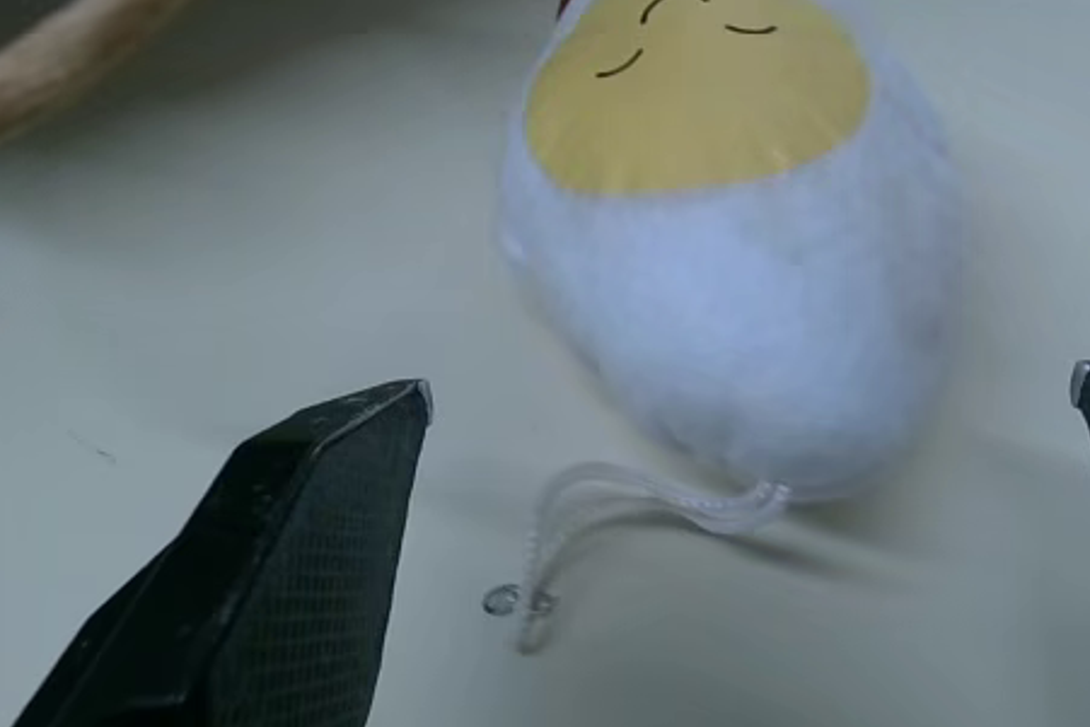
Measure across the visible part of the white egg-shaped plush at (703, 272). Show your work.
Physical size ≈ 6.1 cm
Edge pixels: (521, 282), (960, 259)
Apparent size = sqrt((960 - 521)^2 + (282 - 259)^2) = 440 px
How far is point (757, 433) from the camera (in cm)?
11.1
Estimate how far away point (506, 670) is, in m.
0.118
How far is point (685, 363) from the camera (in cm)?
11.3
